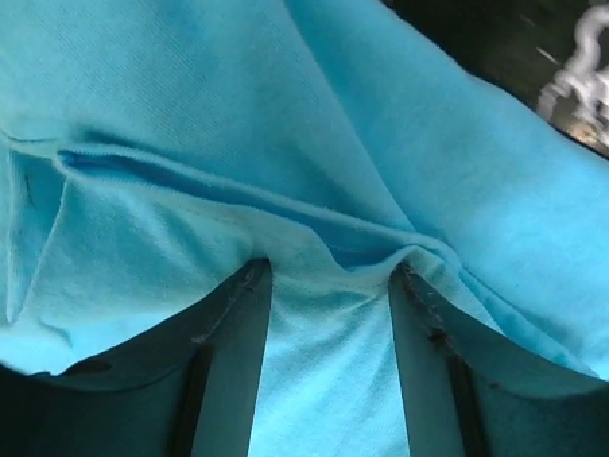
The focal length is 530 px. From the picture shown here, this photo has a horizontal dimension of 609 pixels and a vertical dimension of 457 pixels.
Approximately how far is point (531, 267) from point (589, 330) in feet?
0.102

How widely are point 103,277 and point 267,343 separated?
0.050 metres

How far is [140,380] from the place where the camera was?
0.223 feet

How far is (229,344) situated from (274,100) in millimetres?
57

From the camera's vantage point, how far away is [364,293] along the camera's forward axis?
148 mm

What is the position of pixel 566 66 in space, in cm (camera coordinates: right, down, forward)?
(6.4, -3.9, 12.3)

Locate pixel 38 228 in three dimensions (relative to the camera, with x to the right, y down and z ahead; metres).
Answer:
(-0.072, 0.000, 0.145)

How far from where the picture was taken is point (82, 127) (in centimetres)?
12.8

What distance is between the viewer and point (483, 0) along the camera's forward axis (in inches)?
4.58

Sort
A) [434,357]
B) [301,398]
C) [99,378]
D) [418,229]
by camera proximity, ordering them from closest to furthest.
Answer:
1. [99,378]
2. [434,357]
3. [418,229]
4. [301,398]

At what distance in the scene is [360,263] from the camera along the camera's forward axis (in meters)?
0.144

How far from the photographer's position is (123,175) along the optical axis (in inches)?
5.23

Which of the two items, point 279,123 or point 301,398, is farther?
point 301,398

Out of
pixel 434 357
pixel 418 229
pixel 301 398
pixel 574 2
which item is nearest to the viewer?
pixel 434 357

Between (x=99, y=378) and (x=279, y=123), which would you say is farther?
(x=279, y=123)

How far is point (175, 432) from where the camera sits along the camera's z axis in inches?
2.92

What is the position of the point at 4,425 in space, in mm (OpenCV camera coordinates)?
(-23, 15, 42)

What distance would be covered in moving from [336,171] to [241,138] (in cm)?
2.5

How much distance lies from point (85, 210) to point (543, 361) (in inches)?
4.46

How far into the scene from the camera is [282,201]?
0.134m

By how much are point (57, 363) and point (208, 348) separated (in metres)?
0.100

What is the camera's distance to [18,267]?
14.7cm
